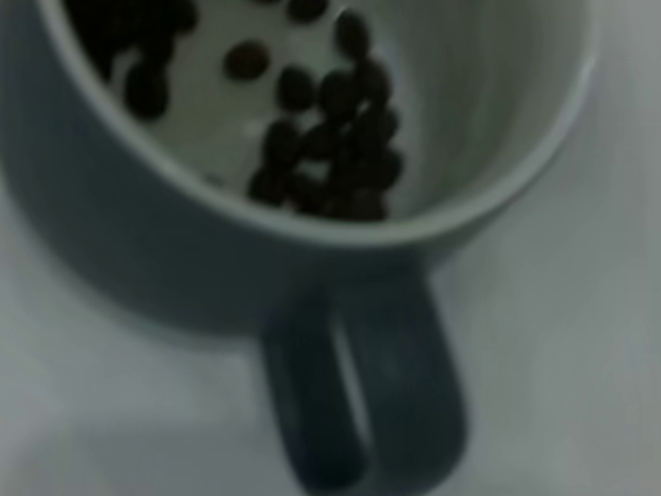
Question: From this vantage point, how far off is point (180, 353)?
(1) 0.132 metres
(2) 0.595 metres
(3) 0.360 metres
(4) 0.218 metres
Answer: 4

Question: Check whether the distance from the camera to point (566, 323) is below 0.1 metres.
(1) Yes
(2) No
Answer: 2

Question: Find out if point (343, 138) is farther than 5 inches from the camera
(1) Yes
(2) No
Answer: 1

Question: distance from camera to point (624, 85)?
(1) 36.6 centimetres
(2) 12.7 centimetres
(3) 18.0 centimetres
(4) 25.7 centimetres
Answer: 4

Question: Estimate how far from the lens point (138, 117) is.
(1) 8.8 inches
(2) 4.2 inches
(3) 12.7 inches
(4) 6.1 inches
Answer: 1

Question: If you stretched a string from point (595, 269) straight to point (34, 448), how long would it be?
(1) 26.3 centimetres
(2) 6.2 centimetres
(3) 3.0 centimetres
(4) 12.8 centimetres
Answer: 4

